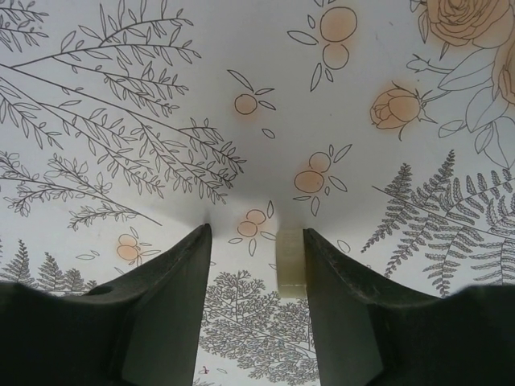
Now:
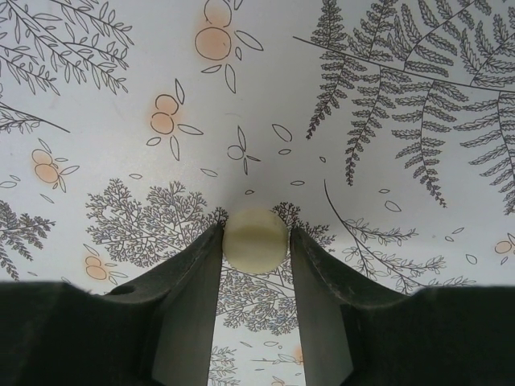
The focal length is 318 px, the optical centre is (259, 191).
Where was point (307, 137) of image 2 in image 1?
[362, 251]
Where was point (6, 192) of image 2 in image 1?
[82, 263]
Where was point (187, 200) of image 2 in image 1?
[249, 284]
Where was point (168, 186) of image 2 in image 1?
[236, 273]
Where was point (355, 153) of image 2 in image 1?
[394, 265]
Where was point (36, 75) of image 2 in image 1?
[147, 182]
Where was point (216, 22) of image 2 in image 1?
[316, 168]
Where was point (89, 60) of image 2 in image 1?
[200, 178]
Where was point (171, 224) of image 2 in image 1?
[229, 300]
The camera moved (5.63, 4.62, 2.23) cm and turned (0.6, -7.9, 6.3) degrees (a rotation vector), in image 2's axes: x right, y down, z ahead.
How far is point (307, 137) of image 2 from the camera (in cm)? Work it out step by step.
Same point in image 1: (362, 251)
Lens distortion: small
Corrected for the turn = (362, 251) rotated by (-0.6, 7.9, -6.3) degrees = (420, 243)
Shift in x = 420 - 307 = 113 px
Pixels from centre = 420 - 259 = 161 px
Depth = (focal length × move right - pixels from centre × move ahead) / shift = (318 × 5.63 - 161 × 2.23) / 113 = (1790.34 - 359.03) / 113 = 1431.31 / 113 = 12.7 cm
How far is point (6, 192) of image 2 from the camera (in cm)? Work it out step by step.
Same point in image 1: (82, 263)
Lens distortion: small
Corrected for the turn = (82, 263) rotated by (-0.6, 7.9, -6.3) degrees = (144, 278)
Shift in x = 144 - 6 = 138 px
Pixels from centre = 144 - 259 = -115 px
Depth = (focal length × move right - pixels from centre × move ahead) / shift = (318 × 5.63 - (-115) × 2.23) / 138 = (1790.34 - (-256.45)) / 138 = 2046.79 / 138 = 14.8 cm
